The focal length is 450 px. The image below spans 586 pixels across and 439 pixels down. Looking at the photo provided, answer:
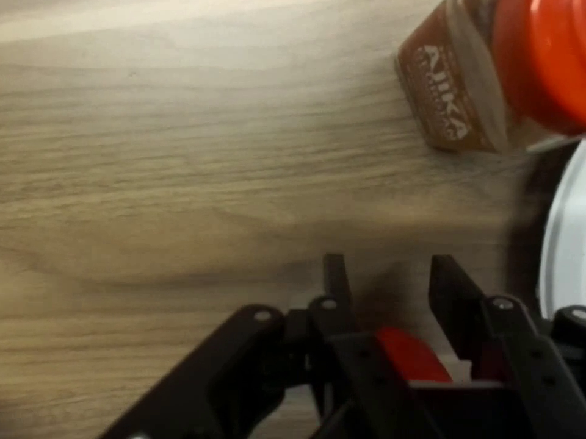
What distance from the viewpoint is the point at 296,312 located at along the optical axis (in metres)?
0.131

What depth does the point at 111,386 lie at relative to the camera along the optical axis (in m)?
0.209

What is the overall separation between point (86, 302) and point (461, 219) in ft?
0.547

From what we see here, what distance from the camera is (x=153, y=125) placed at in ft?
0.608

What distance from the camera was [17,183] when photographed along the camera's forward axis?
0.193 meters

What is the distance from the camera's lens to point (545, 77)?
7.3 cm

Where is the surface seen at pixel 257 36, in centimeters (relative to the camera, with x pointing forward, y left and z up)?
(17.6, 1.4, 7.2)

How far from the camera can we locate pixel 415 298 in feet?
0.631

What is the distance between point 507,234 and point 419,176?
0.148ft

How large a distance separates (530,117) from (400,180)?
9.8 cm

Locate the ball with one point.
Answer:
[414, 360]

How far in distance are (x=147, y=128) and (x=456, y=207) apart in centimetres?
13.2

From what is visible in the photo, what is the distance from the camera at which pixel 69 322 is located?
204mm

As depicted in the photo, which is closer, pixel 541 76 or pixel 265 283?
pixel 541 76

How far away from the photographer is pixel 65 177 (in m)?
0.192

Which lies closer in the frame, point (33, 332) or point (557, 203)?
point (557, 203)

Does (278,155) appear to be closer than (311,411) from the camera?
Yes

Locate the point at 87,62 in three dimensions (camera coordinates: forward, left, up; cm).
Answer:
(18.2, 8.2, 6.3)
